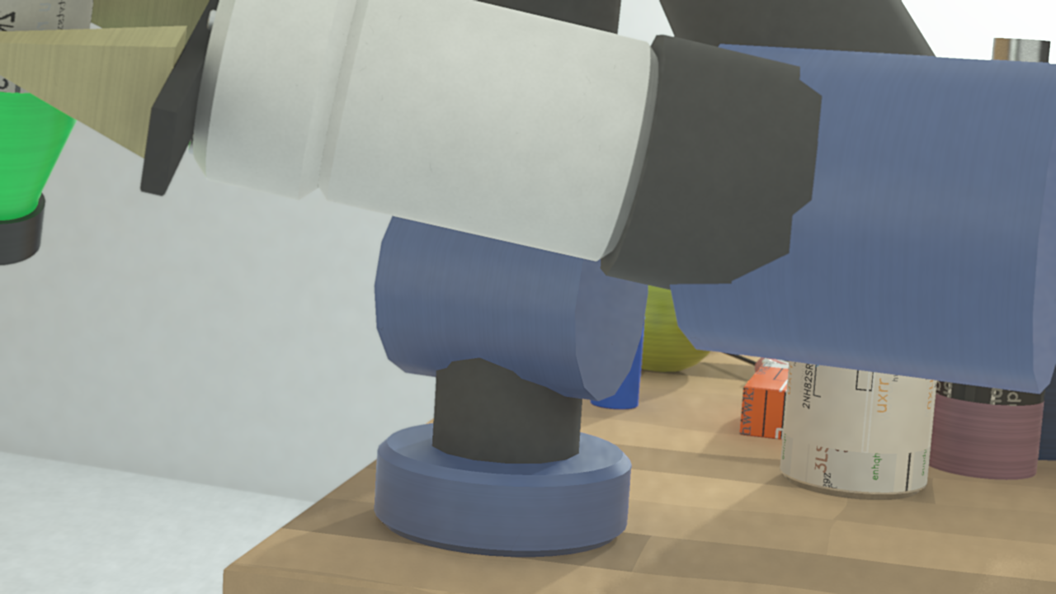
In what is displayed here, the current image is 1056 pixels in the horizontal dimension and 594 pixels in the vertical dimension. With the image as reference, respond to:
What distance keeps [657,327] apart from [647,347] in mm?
17

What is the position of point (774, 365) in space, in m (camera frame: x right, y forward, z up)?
(0.151, 1.066, -0.042)

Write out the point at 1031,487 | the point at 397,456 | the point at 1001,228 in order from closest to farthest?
the point at 1001,228 → the point at 397,456 → the point at 1031,487

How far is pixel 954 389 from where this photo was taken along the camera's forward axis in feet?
3.04

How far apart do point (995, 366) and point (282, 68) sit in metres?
0.19

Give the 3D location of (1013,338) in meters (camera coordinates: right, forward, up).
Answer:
(0.118, 0.425, -0.010)

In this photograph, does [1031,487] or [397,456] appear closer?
[397,456]

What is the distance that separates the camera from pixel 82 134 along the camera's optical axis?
4.05 metres

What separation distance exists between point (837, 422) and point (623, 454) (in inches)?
5.43

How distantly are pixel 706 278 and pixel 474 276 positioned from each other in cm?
28.4

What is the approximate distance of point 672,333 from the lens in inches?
45.01

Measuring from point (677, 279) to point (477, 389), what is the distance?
29.5cm

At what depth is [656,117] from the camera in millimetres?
431

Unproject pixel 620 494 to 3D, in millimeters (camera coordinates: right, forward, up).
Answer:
(40, 749, -85)

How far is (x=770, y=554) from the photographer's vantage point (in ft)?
2.47

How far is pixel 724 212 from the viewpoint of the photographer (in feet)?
1.42

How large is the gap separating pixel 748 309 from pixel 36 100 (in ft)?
0.62

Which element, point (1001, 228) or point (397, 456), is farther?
point (397, 456)

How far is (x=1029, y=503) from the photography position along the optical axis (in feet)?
2.87

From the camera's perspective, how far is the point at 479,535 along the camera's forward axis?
2.359 feet

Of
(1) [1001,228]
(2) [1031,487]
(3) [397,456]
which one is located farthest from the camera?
(2) [1031,487]

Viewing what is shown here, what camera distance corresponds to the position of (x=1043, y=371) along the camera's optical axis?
448 mm
